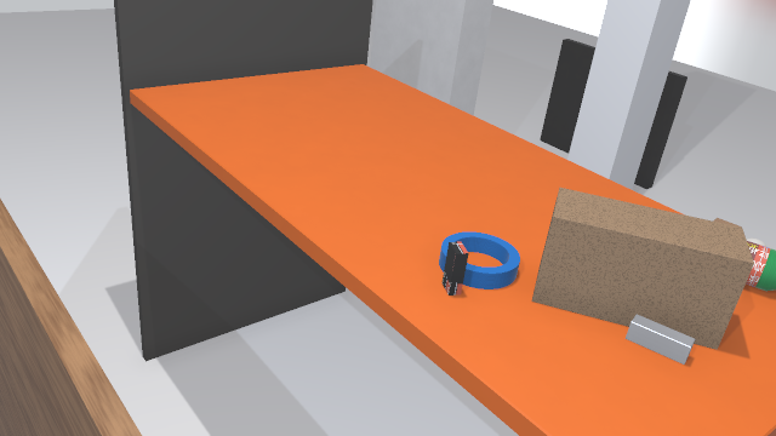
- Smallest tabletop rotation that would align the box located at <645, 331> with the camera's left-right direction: 35°
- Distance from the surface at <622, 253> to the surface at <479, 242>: 20.7 cm
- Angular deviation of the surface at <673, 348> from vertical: 1°
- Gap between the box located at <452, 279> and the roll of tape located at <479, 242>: 0.5 cm
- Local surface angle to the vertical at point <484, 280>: 0°
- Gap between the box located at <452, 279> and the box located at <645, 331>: 19.8 cm
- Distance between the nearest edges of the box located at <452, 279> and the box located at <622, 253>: 8.9 cm
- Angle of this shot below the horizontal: 28°
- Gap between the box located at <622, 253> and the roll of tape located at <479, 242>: 2.6 cm
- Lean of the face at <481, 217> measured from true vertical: 90°
